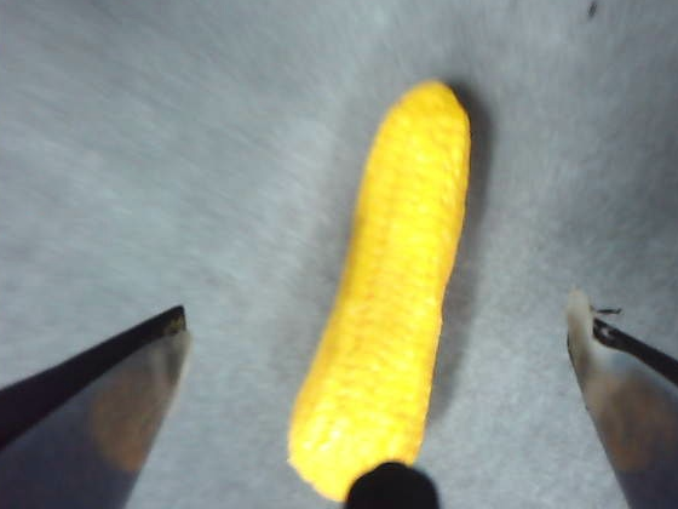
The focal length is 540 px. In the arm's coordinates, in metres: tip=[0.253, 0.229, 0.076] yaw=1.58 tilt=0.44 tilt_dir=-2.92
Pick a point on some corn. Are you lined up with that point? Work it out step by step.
Corn: at (392, 279)
Spot straight below the gripper: (392, 309)
Gap right in the picture ≈ 0.000 m
Gap up in the picture ≈ 0.009 m
Picture right, in the arm's axes = (cos(yaw), sin(yaw)) = (cos(1.58), sin(1.58)) = (-0.009, 1.000)
Picture up, in the arm's axes = (-sin(yaw), cos(yaw)) = (-1.000, -0.009)
Move = gap right × picture right + gap up × picture up = 0.000 × (-0.009, 1.000) + 0.009 × (-1.000, -0.009) = (-0.009, 0.000) m
New position = tip + move = (0.253, 0.229) + (-0.009, 0.000) = (0.244, 0.229) m
Length of the move = √((-0.009)² + 0.000²) = 0.009 m
Lined up (within 0.02 m)? 0.009 < 0.02, so yes
